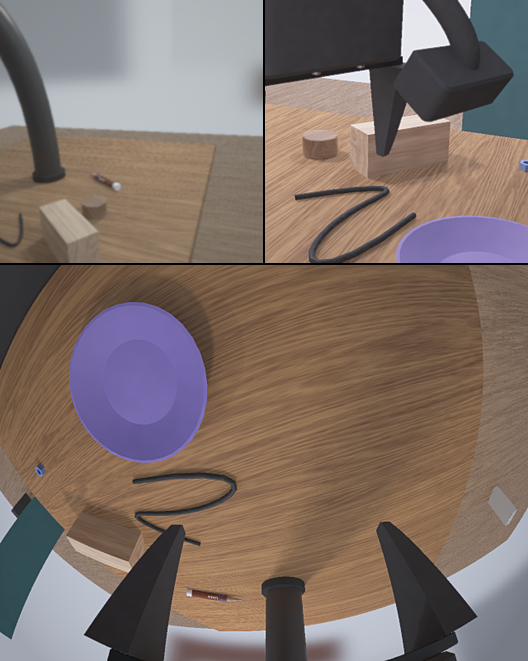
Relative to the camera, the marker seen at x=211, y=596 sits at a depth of 0.427 m.
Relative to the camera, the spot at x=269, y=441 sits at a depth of 0.216 m.
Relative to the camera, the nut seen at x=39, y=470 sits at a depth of 0.230 m.
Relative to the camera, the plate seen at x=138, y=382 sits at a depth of 0.174 m.
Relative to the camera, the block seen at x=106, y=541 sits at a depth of 0.272 m.
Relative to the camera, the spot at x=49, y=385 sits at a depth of 0.166 m.
